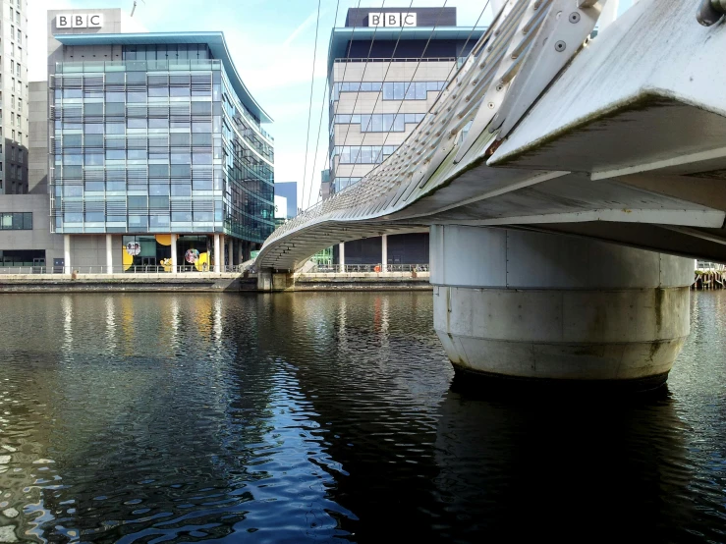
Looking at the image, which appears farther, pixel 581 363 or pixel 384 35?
pixel 384 35

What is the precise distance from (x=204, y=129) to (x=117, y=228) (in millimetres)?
12700

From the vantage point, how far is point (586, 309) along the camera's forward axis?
13.0 metres

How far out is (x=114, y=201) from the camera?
214 ft

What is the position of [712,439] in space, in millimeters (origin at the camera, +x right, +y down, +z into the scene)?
(5256, 2517, 10297)

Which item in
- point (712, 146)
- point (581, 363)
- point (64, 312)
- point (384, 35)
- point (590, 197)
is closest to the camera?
point (712, 146)

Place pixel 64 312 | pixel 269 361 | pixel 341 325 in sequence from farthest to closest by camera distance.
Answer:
1. pixel 64 312
2. pixel 341 325
3. pixel 269 361

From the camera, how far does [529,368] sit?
1338cm

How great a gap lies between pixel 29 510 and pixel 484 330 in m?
8.96

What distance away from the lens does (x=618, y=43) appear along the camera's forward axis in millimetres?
3781

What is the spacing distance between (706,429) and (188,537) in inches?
323

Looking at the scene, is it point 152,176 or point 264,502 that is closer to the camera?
point 264,502

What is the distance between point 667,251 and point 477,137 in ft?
17.7

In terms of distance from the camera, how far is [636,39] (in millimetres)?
3514

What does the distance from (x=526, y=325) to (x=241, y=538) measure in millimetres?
7803

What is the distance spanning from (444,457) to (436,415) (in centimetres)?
240

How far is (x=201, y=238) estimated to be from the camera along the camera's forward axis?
69.8m

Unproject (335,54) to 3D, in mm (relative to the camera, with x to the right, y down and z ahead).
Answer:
(-2778, -21973, 69188)

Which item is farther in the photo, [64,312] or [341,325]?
[64,312]

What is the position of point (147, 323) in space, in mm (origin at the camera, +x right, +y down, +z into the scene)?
(-9263, 2221, 29500)

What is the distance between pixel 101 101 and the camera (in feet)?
211

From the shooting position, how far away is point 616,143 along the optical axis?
4211 millimetres

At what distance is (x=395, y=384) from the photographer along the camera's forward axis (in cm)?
1519
